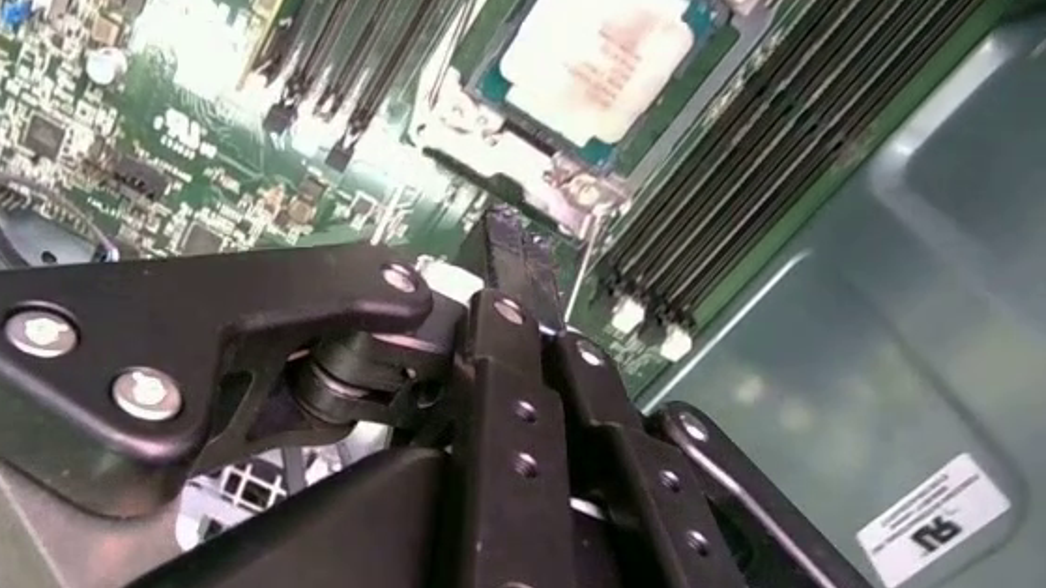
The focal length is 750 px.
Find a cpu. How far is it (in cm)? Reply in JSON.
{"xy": [607, 38], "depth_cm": 20.4}
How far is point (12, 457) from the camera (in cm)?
6.8
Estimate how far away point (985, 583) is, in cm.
14.0
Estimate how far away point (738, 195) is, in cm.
23.1
